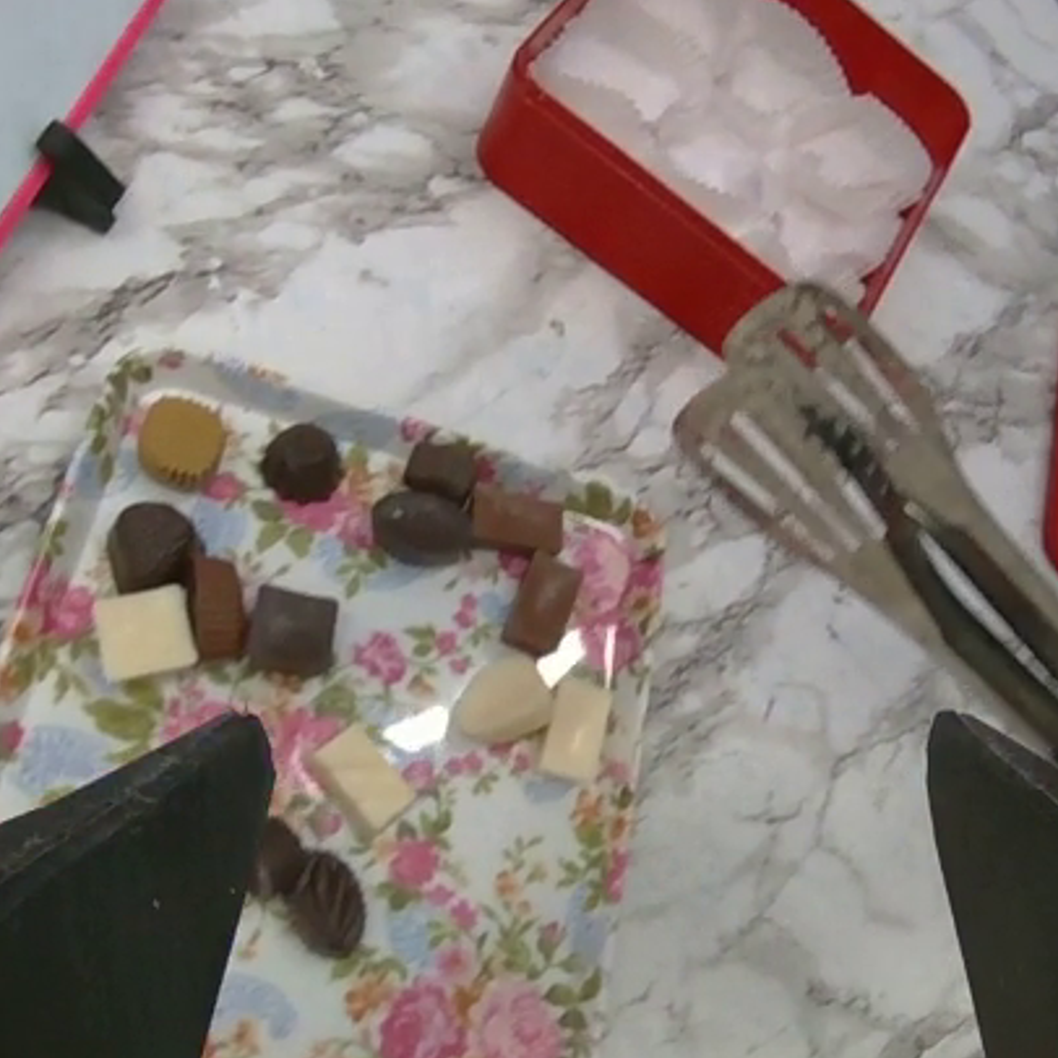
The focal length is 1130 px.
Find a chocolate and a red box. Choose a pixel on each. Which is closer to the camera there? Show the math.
Chocolate: at (543, 608), depth ≈ 41.7 cm
Red box: at (558, 165), depth ≈ 47.1 cm
Compare the depths: 41.7 < 47.1
Closer to the camera: chocolate
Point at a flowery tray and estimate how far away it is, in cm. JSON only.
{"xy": [433, 1025], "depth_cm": 37.3}
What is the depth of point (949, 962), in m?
0.47
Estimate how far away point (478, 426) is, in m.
0.46
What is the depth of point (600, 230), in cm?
49.0
